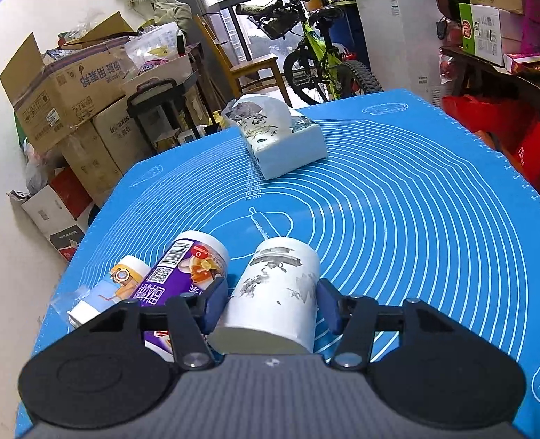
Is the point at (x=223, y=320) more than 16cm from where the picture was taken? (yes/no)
no
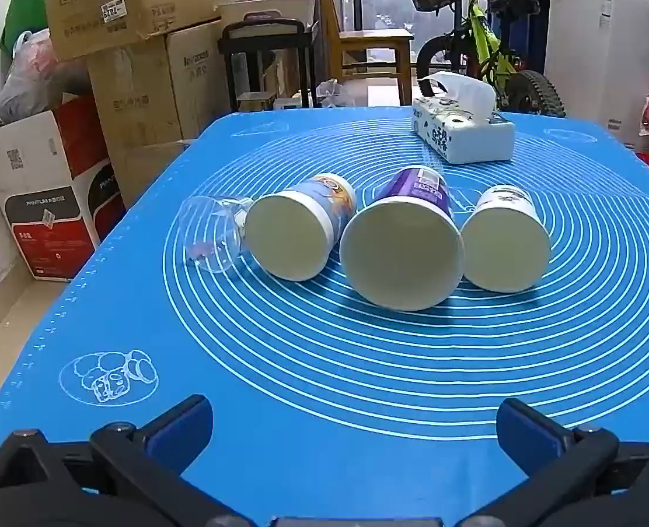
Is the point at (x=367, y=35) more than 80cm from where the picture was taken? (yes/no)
yes
